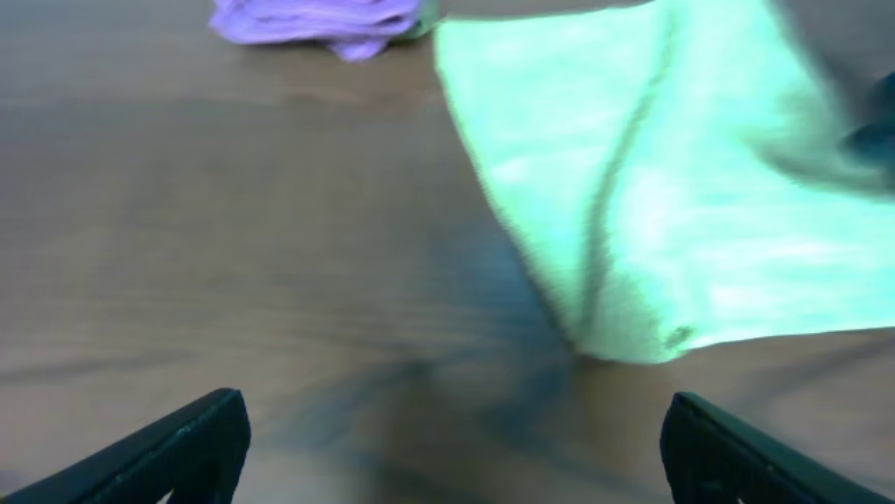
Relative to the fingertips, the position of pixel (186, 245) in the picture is higher.
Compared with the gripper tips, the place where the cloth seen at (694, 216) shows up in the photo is higher.
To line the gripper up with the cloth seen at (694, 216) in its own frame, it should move 15 centimetres right and 3 centimetres down.
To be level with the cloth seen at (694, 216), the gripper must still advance 18 centimetres.
